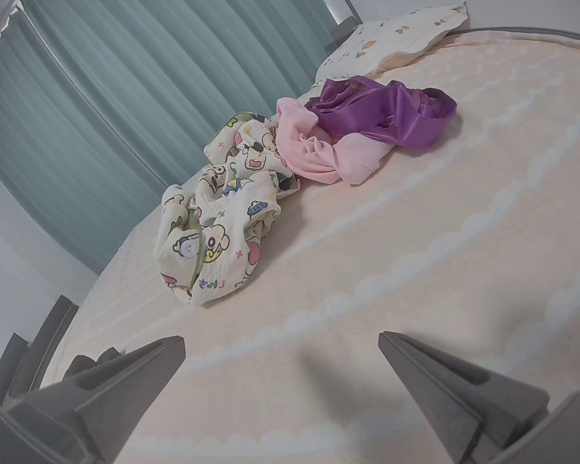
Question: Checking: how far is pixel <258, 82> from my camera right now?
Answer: 1.231 m.

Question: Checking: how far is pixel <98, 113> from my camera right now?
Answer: 1.095 m.

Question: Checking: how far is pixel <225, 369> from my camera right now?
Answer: 0.150 m.

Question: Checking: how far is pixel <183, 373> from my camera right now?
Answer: 0.166 m.

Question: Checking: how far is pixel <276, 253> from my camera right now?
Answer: 0.219 m.

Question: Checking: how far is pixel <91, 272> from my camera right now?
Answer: 1.870 m.

